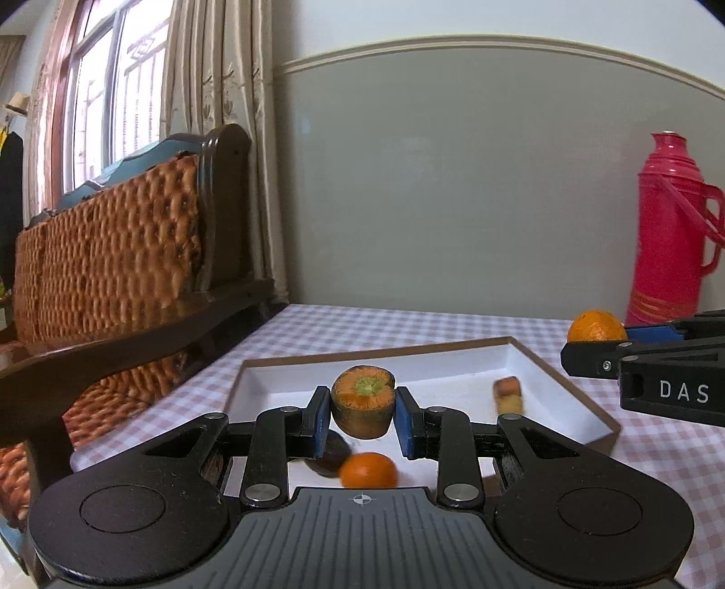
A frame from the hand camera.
Q: Which is farther from the spot the photo was taken from, the shallow white tray at 521,358 or the cut carrot stub at 362,406?
A: the shallow white tray
Q: what is the distance from camera to the point at 244,218 minus the distance to the small orange at 368,470
A: approximately 0.443 m
Q: How far from the camera would you say the checked tablecloth at 408,326 is?
A: approximately 0.576 m
Q: ok so the point at 367,184 and the point at 326,398, which one is further away from the camera in this shot
A: the point at 367,184
Q: Need depth of the point at 126,286 from the camera.
A: approximately 0.624 m
Q: How far is the point at 150,248 from where the picture was taken?
A: approximately 0.597 m
